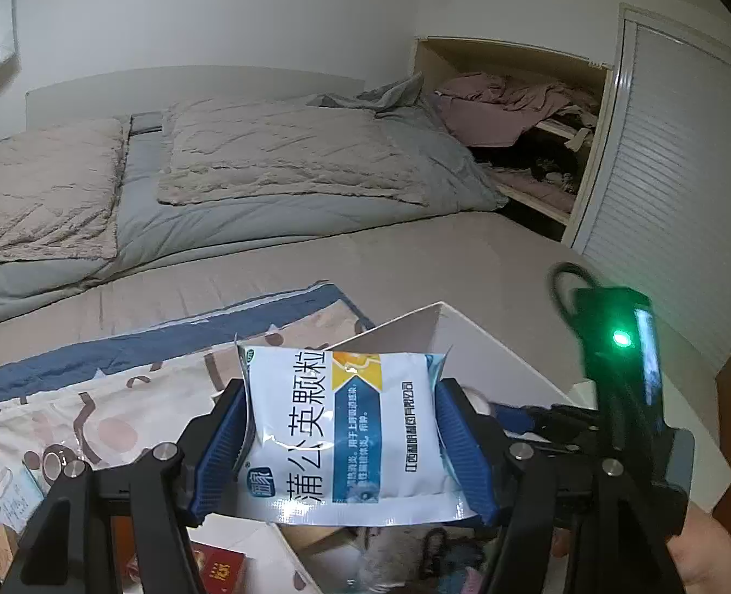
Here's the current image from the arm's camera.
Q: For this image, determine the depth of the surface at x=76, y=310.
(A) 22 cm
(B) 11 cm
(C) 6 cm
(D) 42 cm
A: D
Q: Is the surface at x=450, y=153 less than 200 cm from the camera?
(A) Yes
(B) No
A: A
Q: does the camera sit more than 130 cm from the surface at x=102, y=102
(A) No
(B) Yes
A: A
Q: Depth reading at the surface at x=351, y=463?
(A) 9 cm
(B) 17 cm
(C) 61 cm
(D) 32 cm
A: A
